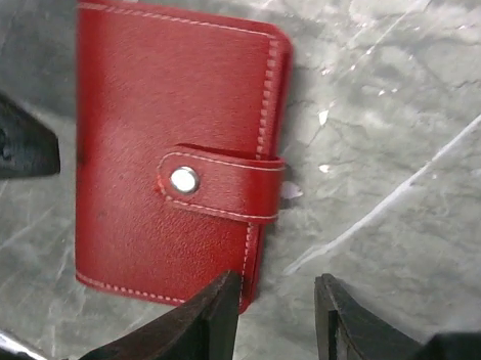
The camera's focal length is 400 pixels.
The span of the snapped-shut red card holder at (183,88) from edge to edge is 7.5 cm.
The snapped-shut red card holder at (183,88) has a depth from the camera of 13.0 cm.
